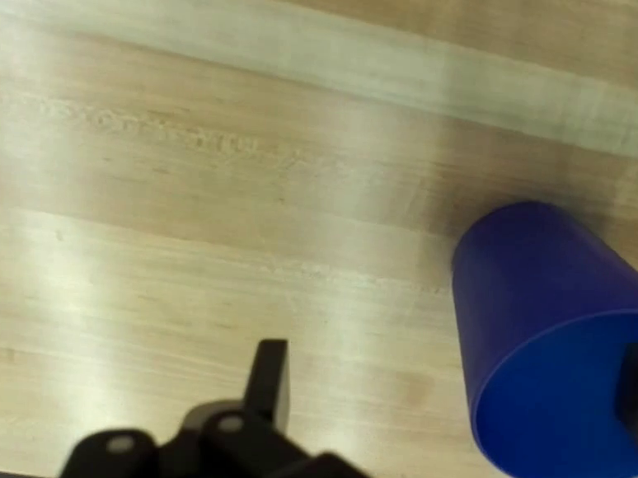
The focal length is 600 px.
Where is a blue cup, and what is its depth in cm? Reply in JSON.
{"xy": [528, 272], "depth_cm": 20.8}
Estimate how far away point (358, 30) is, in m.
0.224
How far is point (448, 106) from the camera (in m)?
0.240
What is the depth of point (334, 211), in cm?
26.4
